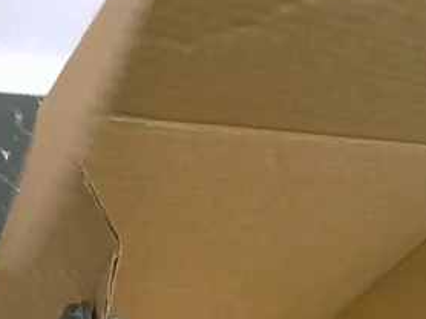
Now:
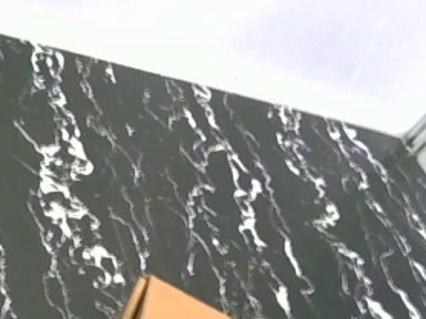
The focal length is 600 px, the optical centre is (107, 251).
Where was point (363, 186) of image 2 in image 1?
hidden
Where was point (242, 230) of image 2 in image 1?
hidden
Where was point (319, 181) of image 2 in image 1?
hidden
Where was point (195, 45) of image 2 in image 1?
[61, 56]
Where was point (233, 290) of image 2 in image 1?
hidden
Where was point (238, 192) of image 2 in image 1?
hidden
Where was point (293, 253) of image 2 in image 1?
hidden
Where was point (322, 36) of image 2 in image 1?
hidden
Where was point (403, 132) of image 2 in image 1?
hidden
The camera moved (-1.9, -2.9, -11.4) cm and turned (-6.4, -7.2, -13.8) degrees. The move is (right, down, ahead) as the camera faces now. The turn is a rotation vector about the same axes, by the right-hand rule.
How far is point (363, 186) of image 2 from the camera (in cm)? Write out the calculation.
Match in image 1: hidden, so can't triangulate
Estimated depth ≈ 78.5 cm
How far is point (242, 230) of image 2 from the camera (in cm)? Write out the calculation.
Match in image 1: hidden, so can't triangulate
Estimated depth ≈ 62.3 cm
